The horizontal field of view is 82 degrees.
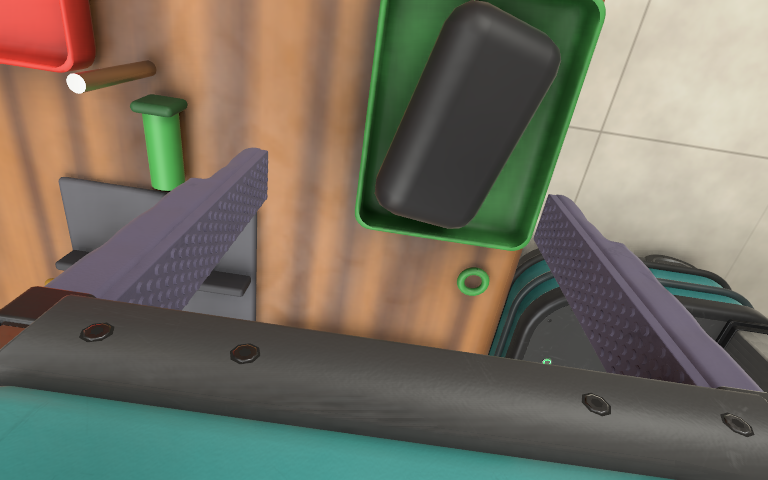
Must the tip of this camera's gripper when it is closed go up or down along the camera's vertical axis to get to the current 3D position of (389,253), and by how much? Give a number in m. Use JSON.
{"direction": "down", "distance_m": 0.029}

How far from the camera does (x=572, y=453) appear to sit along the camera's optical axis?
2.51 inches

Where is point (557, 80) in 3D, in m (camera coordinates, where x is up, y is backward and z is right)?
(0.081, -0.225, 0.089)

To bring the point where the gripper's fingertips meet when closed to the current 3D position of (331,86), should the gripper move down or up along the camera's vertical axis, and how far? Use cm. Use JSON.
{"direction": "up", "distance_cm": 6.1}

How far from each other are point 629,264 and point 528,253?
999mm

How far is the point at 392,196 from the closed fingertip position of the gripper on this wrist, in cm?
1.0

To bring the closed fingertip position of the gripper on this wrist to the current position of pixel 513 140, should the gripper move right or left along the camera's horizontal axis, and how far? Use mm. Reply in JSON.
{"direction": "right", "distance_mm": 52}

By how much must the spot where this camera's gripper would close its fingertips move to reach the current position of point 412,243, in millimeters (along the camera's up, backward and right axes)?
(-23, -69, 8)

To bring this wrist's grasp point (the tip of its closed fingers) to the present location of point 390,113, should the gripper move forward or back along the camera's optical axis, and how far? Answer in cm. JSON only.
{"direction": "forward", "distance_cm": 3.1}

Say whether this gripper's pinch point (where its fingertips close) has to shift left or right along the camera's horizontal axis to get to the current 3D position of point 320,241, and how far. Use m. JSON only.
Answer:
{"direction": "left", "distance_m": 0.050}

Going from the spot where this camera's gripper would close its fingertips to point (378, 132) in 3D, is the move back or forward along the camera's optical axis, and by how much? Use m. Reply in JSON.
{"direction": "forward", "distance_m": 0.035}

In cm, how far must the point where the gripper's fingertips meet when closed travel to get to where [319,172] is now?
7.2

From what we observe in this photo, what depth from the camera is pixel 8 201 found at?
278mm

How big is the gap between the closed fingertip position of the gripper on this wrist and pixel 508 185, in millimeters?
77

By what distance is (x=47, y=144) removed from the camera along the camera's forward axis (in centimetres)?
25.9

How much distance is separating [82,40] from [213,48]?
0.203ft

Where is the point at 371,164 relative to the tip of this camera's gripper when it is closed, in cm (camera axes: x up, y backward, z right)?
(2.2, -4.3, -1.7)

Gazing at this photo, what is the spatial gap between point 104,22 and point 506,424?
26.8 cm

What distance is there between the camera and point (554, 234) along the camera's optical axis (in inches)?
7.42

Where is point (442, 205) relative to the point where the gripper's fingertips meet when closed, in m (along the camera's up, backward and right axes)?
(-0.003, -0.015, 0.019)
